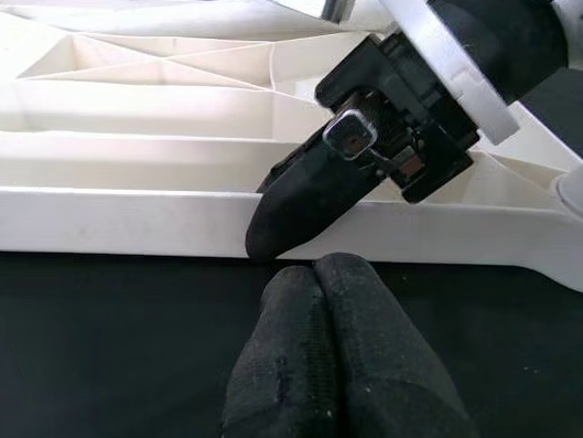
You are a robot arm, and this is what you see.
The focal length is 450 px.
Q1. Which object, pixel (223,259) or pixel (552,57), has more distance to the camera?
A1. Pixel (223,259) is the farther one.

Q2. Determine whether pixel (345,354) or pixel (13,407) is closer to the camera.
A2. Pixel (345,354), by the look of it.

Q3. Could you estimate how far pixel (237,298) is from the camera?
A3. Maybe 7.7 in.

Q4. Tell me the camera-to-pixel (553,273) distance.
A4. Looks like 8.5 in.

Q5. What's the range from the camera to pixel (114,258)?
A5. Around 8.1 in.

